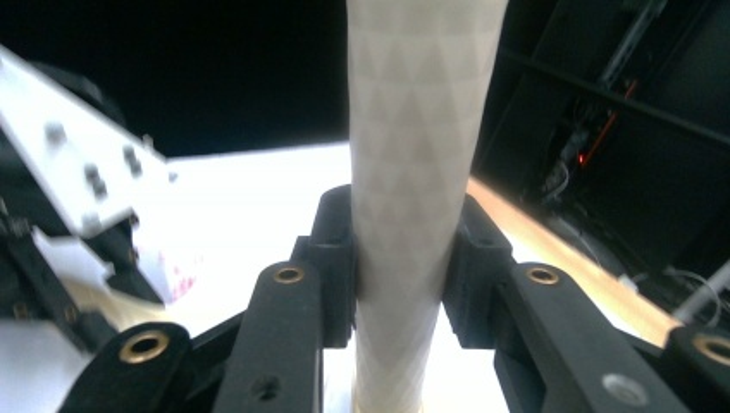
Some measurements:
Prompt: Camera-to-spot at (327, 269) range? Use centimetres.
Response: 7.7

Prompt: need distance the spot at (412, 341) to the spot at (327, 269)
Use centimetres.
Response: 3.4

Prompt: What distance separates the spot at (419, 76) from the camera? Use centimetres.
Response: 5.8

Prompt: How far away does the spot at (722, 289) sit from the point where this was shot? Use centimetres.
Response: 123.0

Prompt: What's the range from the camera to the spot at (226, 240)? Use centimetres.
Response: 32.8

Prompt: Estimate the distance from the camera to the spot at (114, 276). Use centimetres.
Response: 23.1

